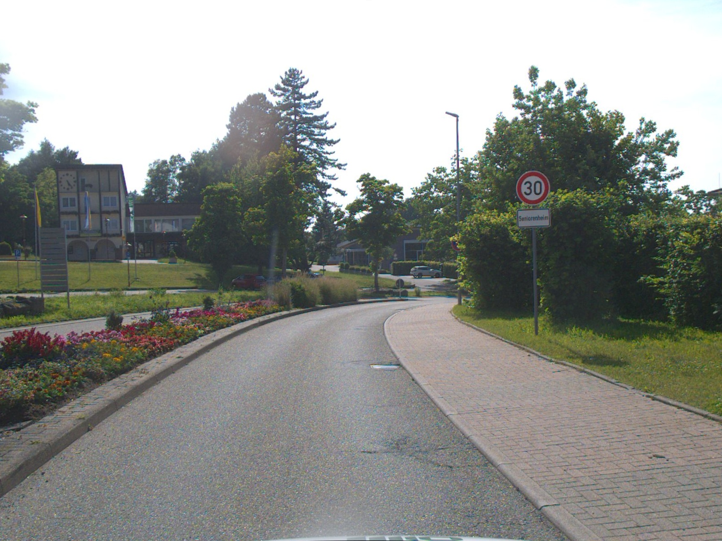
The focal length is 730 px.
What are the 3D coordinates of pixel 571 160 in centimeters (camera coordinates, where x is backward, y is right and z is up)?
(-2772, 801, 399)

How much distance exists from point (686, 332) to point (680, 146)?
48.2ft

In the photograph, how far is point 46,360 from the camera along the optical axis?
930cm

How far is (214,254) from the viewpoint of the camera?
64.7m

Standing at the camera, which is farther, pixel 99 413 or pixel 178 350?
pixel 178 350

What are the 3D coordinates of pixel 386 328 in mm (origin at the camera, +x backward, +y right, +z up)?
(-20112, 697, -1525)

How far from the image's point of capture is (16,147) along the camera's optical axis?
70.7 feet

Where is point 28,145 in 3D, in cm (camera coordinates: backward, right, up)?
(-2233, -1018, 364)

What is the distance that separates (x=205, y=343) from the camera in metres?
14.6

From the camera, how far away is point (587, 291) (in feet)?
54.5

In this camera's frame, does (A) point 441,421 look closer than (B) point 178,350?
Yes

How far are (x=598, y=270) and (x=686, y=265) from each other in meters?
1.85

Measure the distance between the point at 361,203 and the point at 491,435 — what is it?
52041 mm

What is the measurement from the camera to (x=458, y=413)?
7828mm

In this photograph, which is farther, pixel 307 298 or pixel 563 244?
pixel 307 298

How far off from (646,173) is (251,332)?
15.6 m

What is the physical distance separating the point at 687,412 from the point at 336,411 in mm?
3542

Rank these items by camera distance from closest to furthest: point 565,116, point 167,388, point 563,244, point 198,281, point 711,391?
point 711,391
point 167,388
point 563,244
point 565,116
point 198,281

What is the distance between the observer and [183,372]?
37.0ft

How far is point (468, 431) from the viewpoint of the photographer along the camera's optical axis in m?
7.00

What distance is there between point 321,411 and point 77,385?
9.12 ft

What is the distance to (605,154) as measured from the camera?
2754 centimetres

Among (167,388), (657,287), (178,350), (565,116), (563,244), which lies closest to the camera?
(167,388)
